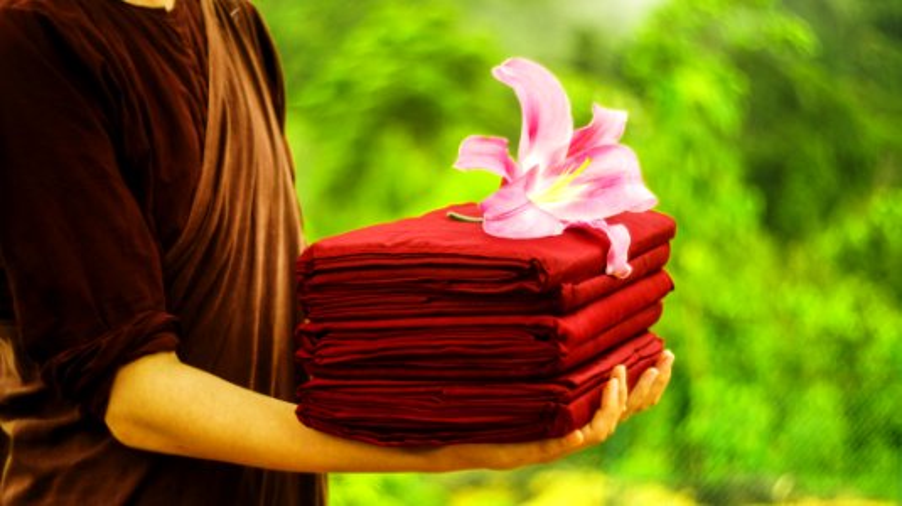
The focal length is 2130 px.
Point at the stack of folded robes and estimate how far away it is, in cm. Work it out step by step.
Pixel: (472, 329)
Opposite edges: (297, 353), (671, 289)
Size in the image = sqrt((671 - 297)^2 + (353 - 289)^2) = 379 px
Actual size ≈ 27.4 cm
Depth = focal length * actual size / size in the image = 2130 * 27.4 / 379 = 154.0 cm
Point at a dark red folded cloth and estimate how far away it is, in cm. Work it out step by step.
Pixel: (462, 258)
Opposite edges: (297, 269), (671, 235)
Size in the image = sqrt((671 - 297)^2 + (269 - 235)^2) = 376 px
Actual size ≈ 27.1 cm
Depth = focal length * actual size / size in the image = 2130 * 27.1 / 376 = 153.5 cm
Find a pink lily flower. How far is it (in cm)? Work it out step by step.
Pixel: (558, 167)
Opposite edges: (493, 69), (629, 272)
Size in the image = sqrt((629 - 493)^2 + (272 - 69)^2) = 244 px
Actual size ≈ 18.5 cm
Depth = focal length * actual size / size in the image = 2130 * 18.5 / 244 = 161.5 cm
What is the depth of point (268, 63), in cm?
186.9
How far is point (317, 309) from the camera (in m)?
1.577
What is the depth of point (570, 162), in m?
1.638
